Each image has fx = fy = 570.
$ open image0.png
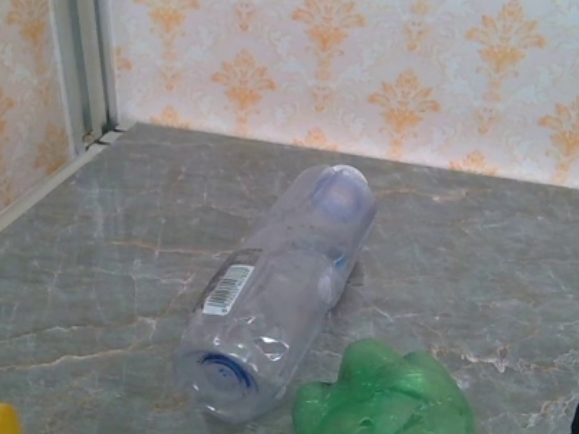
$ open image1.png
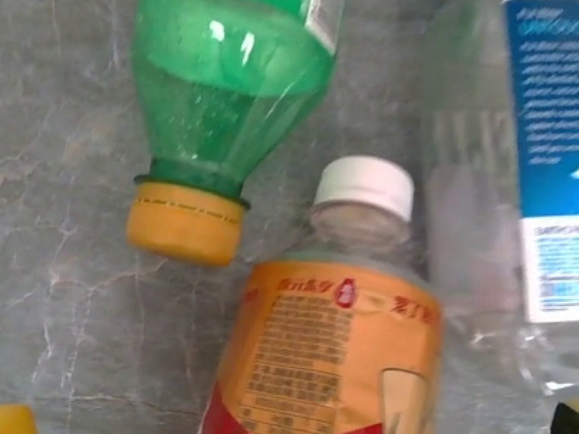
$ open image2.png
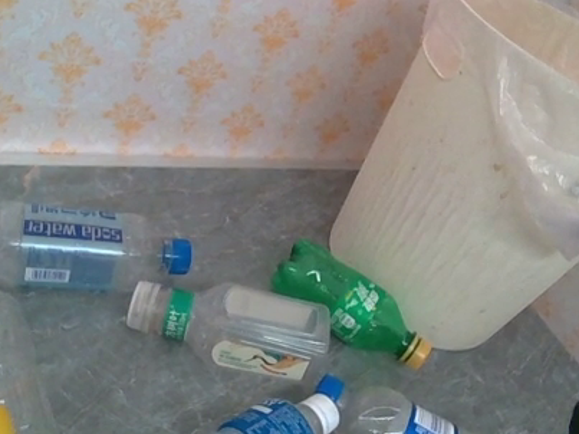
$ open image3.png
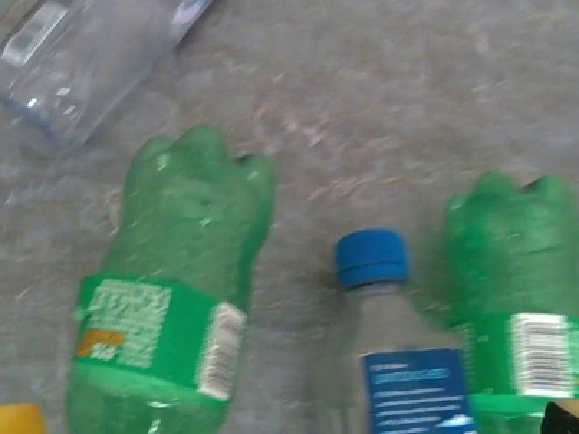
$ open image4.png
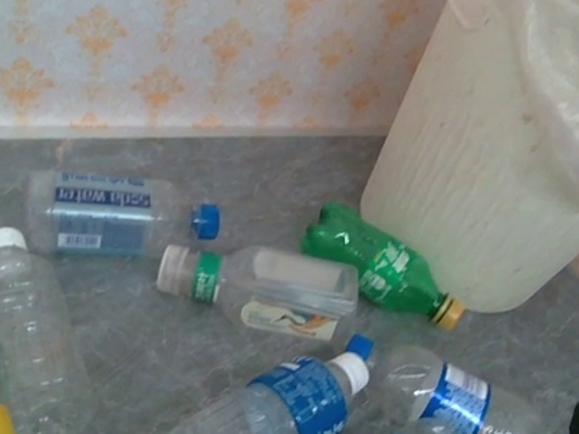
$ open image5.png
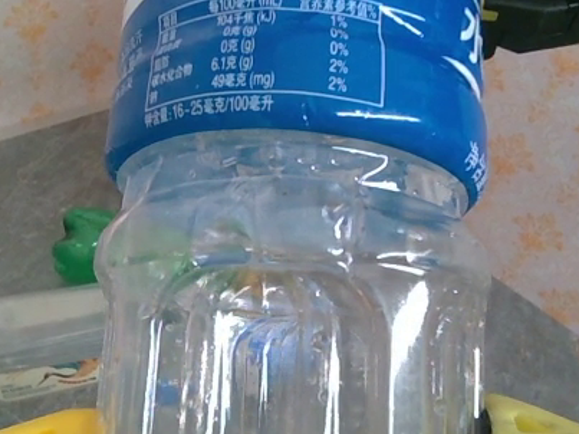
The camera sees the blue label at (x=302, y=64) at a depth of 7.6 cm.
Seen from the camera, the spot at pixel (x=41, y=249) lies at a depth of 47.6 cm.
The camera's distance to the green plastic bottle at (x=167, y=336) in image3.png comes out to 18.2 cm.
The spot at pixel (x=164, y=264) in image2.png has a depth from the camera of 49.8 cm.
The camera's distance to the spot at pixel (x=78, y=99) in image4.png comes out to 60.4 cm.
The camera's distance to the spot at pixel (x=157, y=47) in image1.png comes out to 14.1 cm.
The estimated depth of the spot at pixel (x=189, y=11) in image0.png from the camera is 49.0 cm.
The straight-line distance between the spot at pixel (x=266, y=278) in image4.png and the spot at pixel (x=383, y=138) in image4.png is 39.0 cm.
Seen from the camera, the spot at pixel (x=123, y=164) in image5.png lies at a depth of 8.6 cm.
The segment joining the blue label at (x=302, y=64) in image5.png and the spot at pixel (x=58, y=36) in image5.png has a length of 60.8 cm.
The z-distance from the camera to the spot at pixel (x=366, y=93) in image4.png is 77.9 cm.
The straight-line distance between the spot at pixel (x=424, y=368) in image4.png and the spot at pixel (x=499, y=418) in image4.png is 6.5 cm.
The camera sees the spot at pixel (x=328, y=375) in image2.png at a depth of 46.4 cm.
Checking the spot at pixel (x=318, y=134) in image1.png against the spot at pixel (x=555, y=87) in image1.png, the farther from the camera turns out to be the spot at pixel (x=318, y=134) in image1.png.
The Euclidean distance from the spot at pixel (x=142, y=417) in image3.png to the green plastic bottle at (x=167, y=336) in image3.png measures 2.6 cm.
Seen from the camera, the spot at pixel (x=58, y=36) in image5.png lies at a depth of 60.3 cm.
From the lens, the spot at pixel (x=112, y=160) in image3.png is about 26.8 cm away.
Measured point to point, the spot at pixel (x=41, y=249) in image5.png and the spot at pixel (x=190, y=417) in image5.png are 45.1 cm apart.
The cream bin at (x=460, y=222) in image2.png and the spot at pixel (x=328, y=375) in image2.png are 17.2 cm apart.
